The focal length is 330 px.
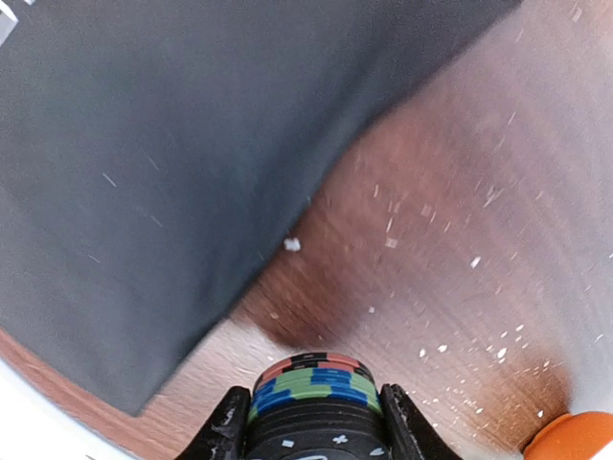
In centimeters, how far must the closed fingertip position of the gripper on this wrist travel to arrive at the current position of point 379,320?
4.2

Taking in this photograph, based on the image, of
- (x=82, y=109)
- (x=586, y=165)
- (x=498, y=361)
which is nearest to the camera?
(x=82, y=109)

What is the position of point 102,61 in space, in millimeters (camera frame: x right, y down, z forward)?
(-64, -50, 76)

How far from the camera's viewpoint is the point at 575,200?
0.117 metres

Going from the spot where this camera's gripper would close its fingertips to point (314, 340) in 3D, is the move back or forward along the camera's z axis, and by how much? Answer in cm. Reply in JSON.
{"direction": "forward", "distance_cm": 2.8}

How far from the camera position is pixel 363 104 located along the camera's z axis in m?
0.094

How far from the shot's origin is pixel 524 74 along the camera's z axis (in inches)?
3.83

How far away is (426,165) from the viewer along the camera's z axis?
104 mm

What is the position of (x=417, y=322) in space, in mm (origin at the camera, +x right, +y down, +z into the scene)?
(43, 38, 123)

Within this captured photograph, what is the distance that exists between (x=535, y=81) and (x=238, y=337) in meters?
0.153

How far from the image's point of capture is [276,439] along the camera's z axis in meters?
0.062

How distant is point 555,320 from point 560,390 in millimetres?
83

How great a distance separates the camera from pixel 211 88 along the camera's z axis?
0.083 metres

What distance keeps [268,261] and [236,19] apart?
77 millimetres

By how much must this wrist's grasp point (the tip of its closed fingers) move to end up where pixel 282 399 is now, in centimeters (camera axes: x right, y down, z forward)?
(-0.9, -1.3, -2.1)

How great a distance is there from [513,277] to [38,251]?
0.193 meters

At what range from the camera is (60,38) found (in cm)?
7.1

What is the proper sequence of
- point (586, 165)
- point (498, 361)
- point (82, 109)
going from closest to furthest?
point (82, 109), point (586, 165), point (498, 361)

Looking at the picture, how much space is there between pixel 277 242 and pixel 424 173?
0.179 ft

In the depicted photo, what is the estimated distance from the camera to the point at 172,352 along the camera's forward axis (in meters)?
0.113

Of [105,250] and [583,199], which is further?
[583,199]

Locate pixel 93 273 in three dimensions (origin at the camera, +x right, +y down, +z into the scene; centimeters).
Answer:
(-7.7, 1.6, 9.7)

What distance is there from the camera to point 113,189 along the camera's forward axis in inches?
3.44

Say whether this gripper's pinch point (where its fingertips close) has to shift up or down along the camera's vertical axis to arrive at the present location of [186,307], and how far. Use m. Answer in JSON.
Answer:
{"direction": "up", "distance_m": 0.027}

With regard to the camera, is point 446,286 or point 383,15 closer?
point 383,15

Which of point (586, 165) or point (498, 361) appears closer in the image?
point (586, 165)

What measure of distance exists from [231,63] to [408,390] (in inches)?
5.91
